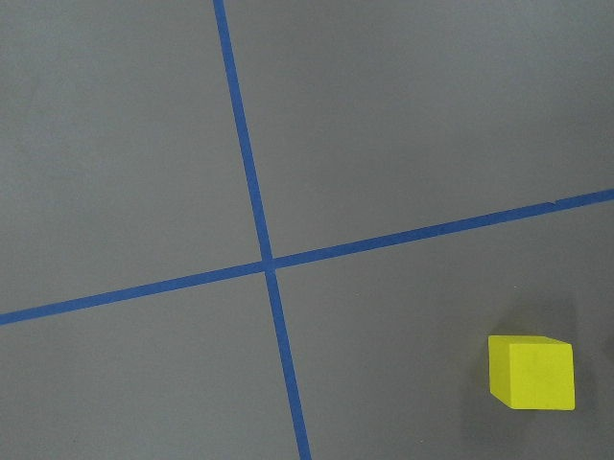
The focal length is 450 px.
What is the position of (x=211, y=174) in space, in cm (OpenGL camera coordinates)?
(-9.1, 5.5, -42.6)

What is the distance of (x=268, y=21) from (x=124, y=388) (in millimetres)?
377

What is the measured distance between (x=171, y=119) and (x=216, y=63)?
0.229ft

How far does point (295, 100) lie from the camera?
428mm

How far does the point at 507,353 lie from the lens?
0.36 metres

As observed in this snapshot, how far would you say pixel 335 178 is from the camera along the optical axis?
420 mm

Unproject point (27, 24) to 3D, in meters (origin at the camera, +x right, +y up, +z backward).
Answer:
(-0.283, 0.210, -0.448)

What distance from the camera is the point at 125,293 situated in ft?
1.38

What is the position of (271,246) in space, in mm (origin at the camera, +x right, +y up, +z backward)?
(-33, -14, -418)

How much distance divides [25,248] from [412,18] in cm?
43.4

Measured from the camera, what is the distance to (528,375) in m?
0.35

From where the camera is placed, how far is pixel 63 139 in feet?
1.43

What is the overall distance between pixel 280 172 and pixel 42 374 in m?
0.29

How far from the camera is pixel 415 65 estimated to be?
1.393 feet

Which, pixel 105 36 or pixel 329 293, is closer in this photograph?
pixel 329 293

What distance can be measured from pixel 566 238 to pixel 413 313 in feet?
0.51

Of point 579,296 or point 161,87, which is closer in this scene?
point 579,296

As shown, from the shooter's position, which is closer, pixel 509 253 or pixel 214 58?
pixel 509 253

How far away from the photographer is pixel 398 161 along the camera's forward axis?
1.373ft

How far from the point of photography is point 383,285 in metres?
0.41

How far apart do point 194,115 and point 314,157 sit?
12.4 centimetres
